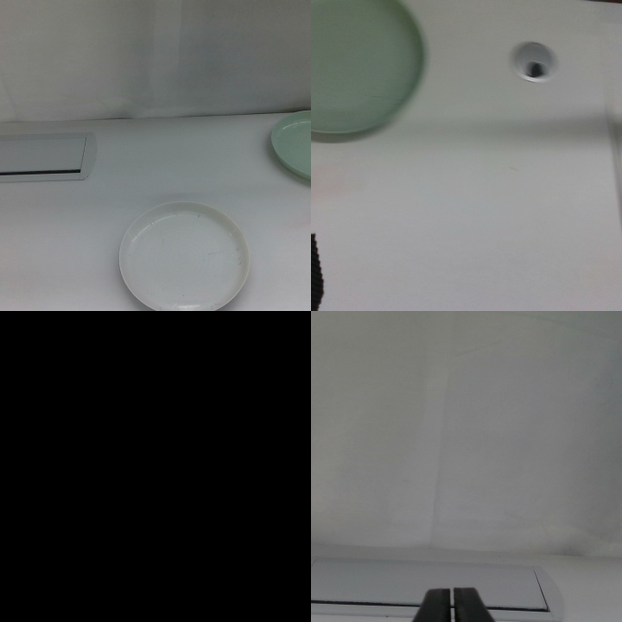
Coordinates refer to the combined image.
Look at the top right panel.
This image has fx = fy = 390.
Prompt: To point the jaws dead-on at the mint bowl at (333, 64), how much should they move horizontally and vertically in the end effector's frame?
(1) 6.0 inches right / 0.8 inches up (2) 6.0 inches left / 0.8 inches up
Response: 2

Prompt: How far must the jaws travel forward to reach the level of the mint bowl at (333, 64)?
(1) 6.0 inches (2) 13.1 inches
Response: 2

